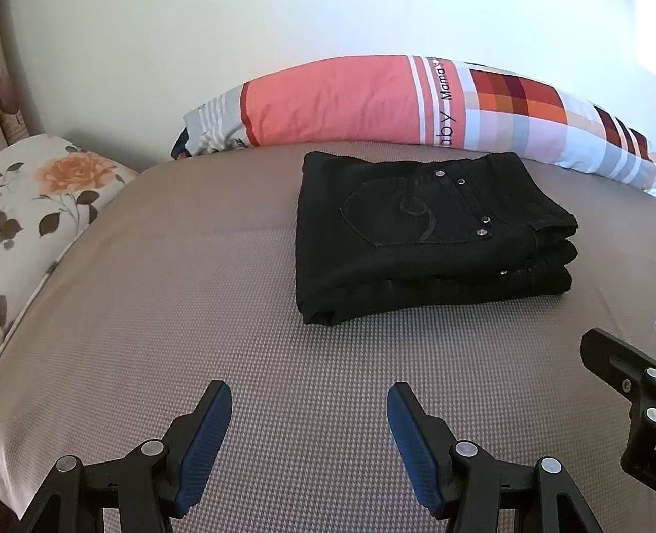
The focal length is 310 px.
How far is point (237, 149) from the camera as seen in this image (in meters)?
0.54

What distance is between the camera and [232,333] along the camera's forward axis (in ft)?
0.77

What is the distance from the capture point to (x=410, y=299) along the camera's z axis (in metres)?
0.22

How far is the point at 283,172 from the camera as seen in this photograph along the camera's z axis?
0.44 meters

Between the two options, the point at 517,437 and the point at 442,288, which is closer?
the point at 517,437

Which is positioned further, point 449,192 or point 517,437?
point 449,192

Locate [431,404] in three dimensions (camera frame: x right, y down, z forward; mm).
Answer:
(68, 86, 179)

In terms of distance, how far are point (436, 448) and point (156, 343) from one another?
0.780 ft

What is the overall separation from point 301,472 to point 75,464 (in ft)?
0.44

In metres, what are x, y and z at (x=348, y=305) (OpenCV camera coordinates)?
(0.015, 0.027, 0.221)

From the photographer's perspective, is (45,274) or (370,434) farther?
(45,274)

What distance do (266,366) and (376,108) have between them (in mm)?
424

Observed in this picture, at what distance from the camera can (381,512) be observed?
0.13m

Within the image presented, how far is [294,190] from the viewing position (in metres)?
0.39

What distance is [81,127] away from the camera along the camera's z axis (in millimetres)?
582

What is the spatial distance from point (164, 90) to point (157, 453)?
71.9 centimetres

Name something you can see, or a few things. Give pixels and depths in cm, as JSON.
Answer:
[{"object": "bed", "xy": [205, 317], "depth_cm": 24.7}]

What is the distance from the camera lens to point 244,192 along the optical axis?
404 mm
